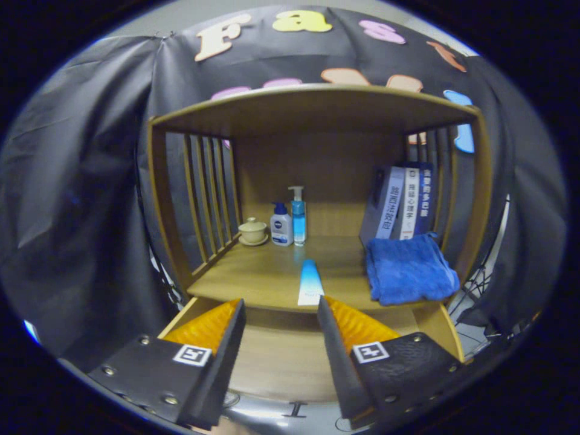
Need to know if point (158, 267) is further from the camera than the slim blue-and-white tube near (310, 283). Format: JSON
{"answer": true}
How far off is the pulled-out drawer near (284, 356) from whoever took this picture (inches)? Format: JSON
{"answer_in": 11.5}
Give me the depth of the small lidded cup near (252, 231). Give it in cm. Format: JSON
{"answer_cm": 56.2}
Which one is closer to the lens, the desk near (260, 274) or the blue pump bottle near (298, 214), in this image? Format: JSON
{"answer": "desk"}
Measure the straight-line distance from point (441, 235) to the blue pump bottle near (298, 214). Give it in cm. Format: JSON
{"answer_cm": 37.5}
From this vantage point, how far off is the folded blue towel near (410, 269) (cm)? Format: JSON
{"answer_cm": 29.2}
